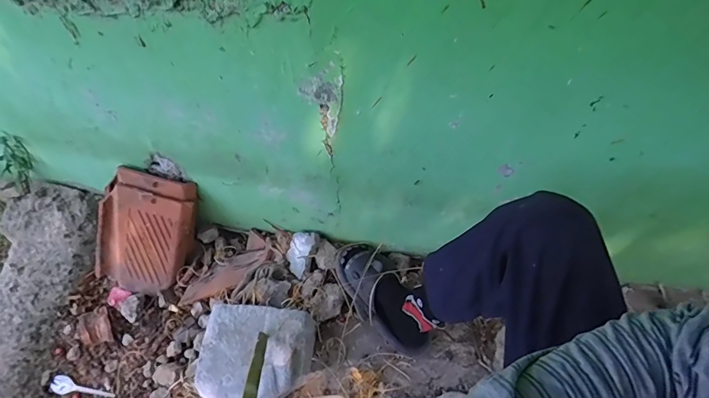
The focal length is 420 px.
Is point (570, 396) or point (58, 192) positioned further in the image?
point (58, 192)

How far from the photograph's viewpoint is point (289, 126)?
74.9 cm

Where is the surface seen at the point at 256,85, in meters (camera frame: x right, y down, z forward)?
(-0.160, -0.185, 0.685)

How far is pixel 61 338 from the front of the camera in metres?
1.00

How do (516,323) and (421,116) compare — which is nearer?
(516,323)

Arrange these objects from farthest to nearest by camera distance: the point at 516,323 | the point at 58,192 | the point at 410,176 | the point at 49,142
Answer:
the point at 58,192
the point at 49,142
the point at 410,176
the point at 516,323

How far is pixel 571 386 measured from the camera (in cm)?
34.3

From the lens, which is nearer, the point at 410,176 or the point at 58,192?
the point at 410,176

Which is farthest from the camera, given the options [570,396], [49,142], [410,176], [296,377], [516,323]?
[49,142]

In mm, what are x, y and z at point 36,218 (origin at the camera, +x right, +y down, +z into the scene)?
(-827, 51, 1091)

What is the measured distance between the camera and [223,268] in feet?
3.52

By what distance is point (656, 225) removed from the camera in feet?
2.50

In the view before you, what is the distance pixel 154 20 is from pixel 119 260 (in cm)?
67.3

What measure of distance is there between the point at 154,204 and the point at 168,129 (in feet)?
0.74

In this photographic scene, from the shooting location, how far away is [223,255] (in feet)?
3.60

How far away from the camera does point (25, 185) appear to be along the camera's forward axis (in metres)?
1.11

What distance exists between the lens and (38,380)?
0.97 meters

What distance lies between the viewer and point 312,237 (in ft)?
3.35

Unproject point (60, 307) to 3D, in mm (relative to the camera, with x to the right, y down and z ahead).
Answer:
(-726, 267, 1035)

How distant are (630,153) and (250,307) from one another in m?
0.79

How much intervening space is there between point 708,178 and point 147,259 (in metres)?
1.14

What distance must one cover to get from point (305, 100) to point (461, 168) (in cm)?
29.9

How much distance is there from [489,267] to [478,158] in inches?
8.05
